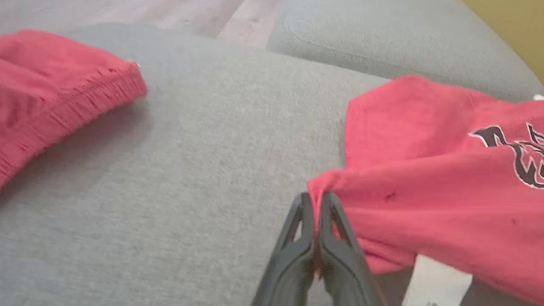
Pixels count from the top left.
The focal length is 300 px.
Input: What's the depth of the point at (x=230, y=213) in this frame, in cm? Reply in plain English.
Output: From where the picture was taken, the point at (x=230, y=213) is about 18.0 cm away.
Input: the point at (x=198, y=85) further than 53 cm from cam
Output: No.
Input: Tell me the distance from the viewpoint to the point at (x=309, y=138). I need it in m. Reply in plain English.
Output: From where the picture was taken, the point at (x=309, y=138) is about 0.239 m away.
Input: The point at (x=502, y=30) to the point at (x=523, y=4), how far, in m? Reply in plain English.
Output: The straight-line distance between the point at (x=502, y=30) and the point at (x=523, y=4) is 0.077 m.
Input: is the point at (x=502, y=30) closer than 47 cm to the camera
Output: No.
